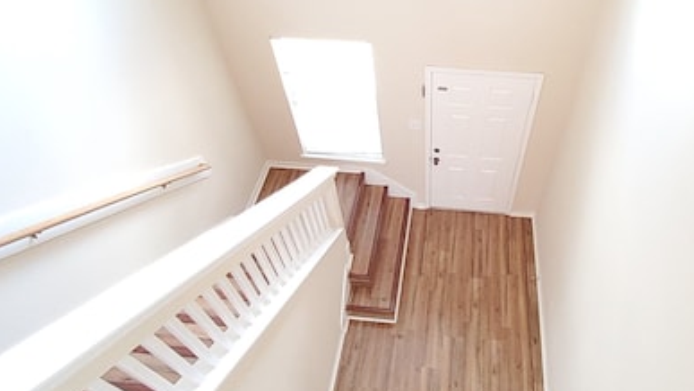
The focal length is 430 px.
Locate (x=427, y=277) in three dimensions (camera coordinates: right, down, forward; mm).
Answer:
(802, 765, 4034)

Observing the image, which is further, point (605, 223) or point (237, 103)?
point (237, 103)

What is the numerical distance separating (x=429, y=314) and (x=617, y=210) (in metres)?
2.18

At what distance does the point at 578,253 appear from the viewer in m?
2.54

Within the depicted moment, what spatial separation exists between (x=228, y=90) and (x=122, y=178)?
4.96 feet

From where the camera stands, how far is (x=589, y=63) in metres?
2.75

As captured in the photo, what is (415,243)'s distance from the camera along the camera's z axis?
4.37 metres

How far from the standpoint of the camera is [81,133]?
2.52 m

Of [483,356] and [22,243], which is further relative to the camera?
[483,356]

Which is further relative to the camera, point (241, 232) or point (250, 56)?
point (250, 56)

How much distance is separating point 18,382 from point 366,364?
2820 millimetres

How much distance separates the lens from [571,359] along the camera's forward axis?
2512mm

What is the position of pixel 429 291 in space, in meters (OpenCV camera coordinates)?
(0.79, 0.87, 3.92)

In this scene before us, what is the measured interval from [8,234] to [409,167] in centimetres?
312

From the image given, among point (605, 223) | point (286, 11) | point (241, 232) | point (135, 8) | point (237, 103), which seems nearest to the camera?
point (241, 232)

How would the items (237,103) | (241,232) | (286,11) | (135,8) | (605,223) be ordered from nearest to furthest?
(241,232) → (605,223) → (135,8) → (286,11) → (237,103)

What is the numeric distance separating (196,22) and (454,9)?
197 cm

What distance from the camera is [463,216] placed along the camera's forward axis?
14.9 ft

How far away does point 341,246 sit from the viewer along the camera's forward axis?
10.1ft

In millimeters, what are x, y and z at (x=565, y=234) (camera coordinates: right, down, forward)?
(1642, 290, 2958)

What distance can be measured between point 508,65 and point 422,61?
2.30 ft

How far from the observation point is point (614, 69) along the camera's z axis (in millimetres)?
2147

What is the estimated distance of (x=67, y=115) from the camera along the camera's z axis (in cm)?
243
